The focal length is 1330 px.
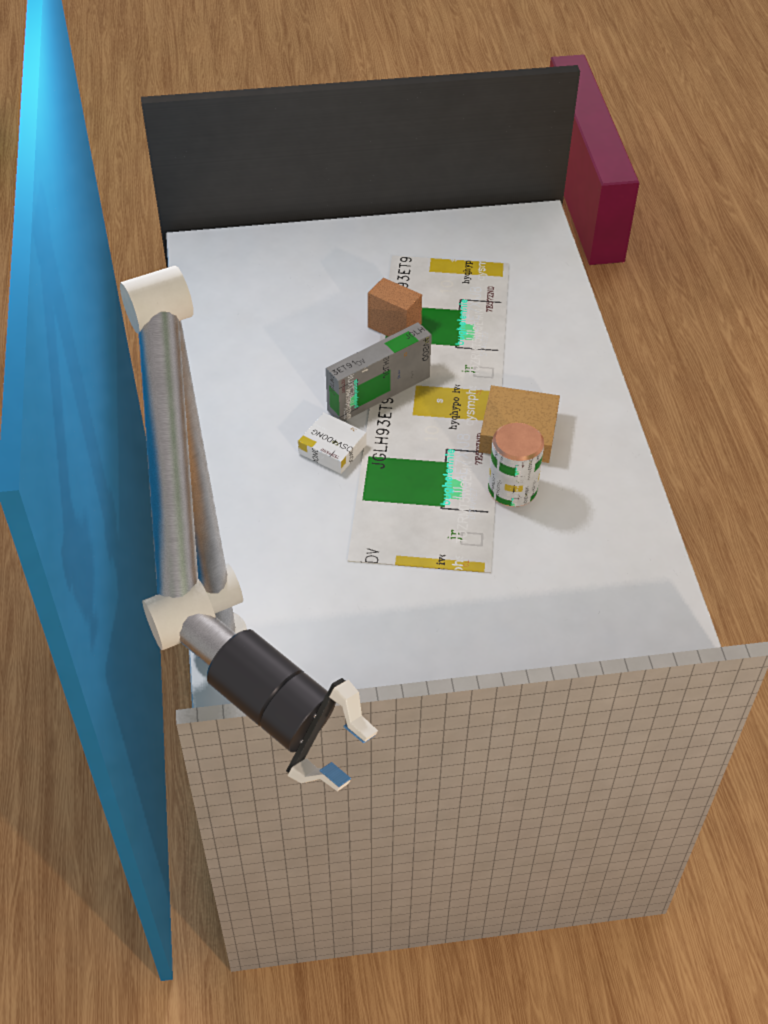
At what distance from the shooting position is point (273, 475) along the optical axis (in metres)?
2.01

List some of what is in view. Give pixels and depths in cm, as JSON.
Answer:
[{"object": "can", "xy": [515, 464], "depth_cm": 189.3}]

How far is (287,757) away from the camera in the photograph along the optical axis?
1686mm

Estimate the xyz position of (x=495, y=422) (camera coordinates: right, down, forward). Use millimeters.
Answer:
(170, -136, 2023)

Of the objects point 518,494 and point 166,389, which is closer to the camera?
point 166,389

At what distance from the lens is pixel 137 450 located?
2.55m

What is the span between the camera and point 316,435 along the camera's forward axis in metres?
2.02

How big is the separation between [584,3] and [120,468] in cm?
270.8

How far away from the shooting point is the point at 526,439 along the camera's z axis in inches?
75.05

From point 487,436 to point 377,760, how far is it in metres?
0.55

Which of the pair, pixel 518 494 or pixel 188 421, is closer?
pixel 188 421

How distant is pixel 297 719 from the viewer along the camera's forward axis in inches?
50.29

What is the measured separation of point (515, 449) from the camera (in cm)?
189.4

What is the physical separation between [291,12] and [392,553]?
274.8 centimetres

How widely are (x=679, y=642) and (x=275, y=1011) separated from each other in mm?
923

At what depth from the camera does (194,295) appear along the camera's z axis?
2270mm

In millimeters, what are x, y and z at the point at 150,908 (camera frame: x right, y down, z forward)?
(-346, 588, 1970)

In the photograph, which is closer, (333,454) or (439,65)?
(333,454)
